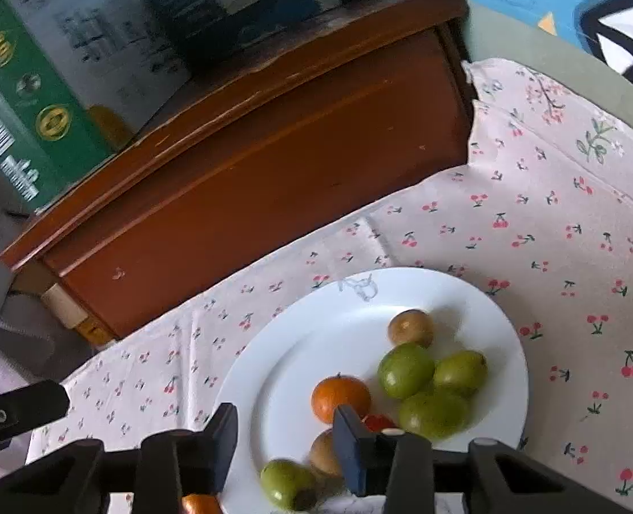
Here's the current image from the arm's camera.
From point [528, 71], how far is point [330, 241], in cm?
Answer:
About 22 cm, straight-line.
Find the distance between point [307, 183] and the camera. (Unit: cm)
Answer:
Roughly 38 cm.
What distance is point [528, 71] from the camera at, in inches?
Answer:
Roughly 10 in from the viewpoint.
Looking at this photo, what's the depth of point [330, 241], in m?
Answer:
0.38 m, roughly.
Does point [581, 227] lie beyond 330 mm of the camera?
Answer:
no
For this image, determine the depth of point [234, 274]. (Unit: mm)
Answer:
The camera is 408 mm from point [234, 274].
